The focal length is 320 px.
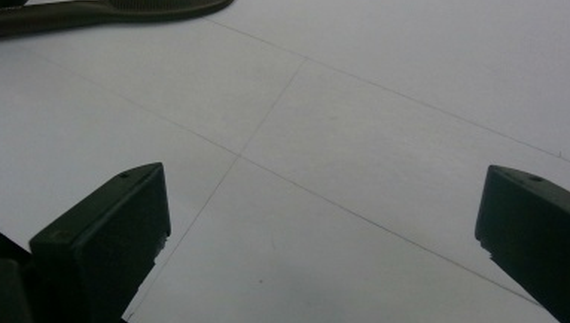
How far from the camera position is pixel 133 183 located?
76 mm

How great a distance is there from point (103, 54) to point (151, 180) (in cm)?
21.9

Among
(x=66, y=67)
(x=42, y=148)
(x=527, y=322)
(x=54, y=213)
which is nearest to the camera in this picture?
(x=527, y=322)

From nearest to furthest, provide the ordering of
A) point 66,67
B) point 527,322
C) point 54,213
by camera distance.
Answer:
point 527,322
point 54,213
point 66,67

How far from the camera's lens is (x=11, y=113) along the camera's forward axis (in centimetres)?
23.0

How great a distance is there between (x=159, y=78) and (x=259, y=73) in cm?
7.3

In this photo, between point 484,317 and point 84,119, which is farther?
point 84,119

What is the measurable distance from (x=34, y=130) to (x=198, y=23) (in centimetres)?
14.1

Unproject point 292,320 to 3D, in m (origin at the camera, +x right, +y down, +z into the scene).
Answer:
(0.004, 0.081, 0.164)

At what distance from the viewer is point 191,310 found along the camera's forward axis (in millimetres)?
169

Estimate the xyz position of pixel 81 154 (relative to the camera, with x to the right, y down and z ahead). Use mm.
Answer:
(-133, -5, 213)

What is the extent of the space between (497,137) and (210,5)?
9.22 inches

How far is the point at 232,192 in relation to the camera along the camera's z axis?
0.20 meters

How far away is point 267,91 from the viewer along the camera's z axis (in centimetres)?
22.8

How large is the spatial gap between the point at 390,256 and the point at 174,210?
12.6 cm

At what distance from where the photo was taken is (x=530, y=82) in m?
0.22

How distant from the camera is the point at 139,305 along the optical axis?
0.562 feet

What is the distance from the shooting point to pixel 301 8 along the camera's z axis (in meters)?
0.26

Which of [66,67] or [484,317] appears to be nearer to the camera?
[484,317]

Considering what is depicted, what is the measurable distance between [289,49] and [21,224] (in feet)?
0.68

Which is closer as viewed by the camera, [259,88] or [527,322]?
[527,322]

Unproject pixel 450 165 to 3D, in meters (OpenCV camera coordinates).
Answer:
(0.102, 0.003, 0.197)

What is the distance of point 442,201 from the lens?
187 millimetres
